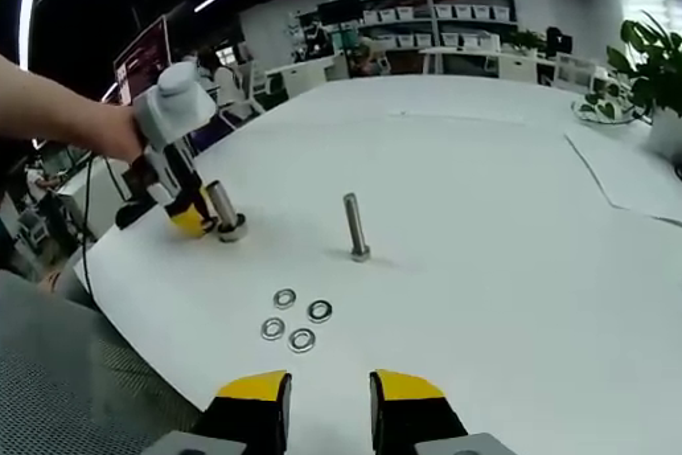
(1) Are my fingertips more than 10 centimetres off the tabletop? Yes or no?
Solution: No.
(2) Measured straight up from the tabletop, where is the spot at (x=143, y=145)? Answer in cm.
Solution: The spot at (x=143, y=145) is 14.0 centimetres above the tabletop.
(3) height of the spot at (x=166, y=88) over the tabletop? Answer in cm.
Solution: Relative to the tabletop, the height of the spot at (x=166, y=88) is 18.3 centimetres.
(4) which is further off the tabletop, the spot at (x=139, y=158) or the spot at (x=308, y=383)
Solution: The one that's higher is the spot at (x=139, y=158).
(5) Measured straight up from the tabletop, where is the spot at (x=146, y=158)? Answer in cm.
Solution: The spot at (x=146, y=158) is 12.6 centimetres above the tabletop.
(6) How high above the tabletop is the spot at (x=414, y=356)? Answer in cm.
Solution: Measured up from the tabletop, the spot at (x=414, y=356) is at 0.0 centimetres.
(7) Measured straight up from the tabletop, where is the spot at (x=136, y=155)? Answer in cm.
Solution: The spot at (x=136, y=155) is 13.5 centimetres above the tabletop.
